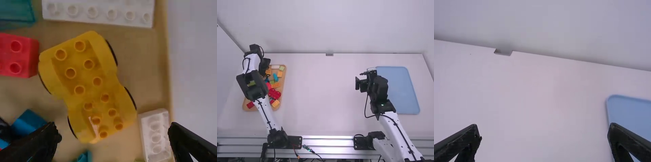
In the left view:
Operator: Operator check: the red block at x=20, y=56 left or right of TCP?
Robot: Left
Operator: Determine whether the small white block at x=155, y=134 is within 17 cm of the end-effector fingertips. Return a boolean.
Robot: True
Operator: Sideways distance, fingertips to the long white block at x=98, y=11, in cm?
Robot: 1.2 cm to the left
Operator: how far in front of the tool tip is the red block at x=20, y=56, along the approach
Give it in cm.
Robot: Roughly 3.0 cm
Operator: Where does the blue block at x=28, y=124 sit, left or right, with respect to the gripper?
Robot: Left
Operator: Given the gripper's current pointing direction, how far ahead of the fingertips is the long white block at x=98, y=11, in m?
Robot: Roughly 0.061 m
